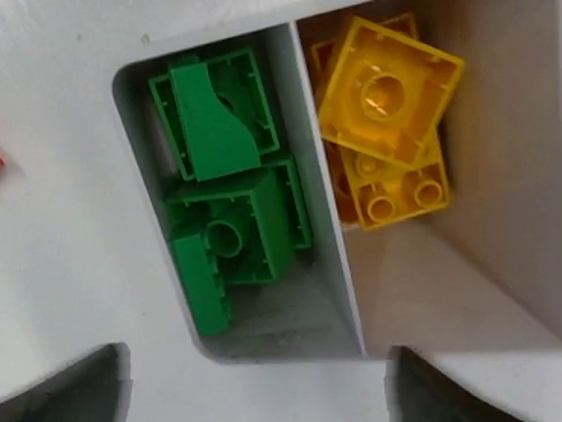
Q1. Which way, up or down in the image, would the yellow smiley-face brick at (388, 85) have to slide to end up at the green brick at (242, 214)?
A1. Down.

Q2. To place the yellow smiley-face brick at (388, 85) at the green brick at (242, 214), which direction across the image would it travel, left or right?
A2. Left.

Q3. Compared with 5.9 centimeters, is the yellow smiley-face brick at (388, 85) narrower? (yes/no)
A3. Yes.

